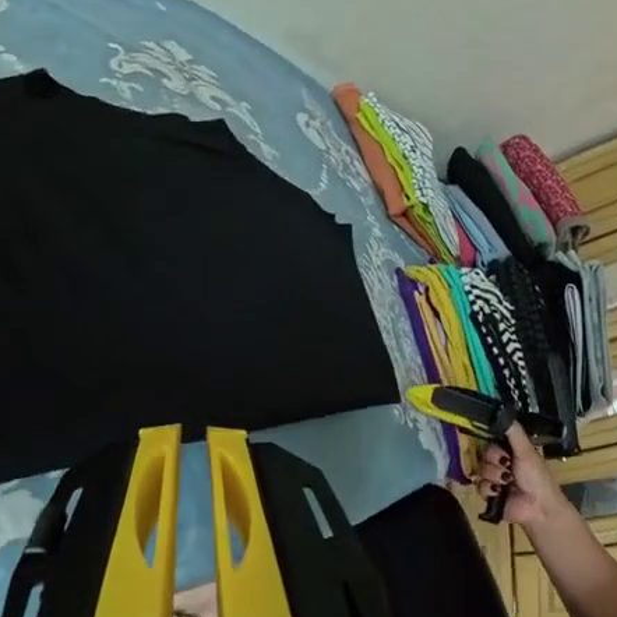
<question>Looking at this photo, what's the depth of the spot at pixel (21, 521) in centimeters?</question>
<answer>15.1</answer>
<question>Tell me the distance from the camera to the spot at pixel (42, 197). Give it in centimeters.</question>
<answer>24.9</answer>
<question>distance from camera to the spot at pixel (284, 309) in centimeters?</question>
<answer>42.1</answer>
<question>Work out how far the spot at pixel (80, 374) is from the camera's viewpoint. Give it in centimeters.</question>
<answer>21.4</answer>
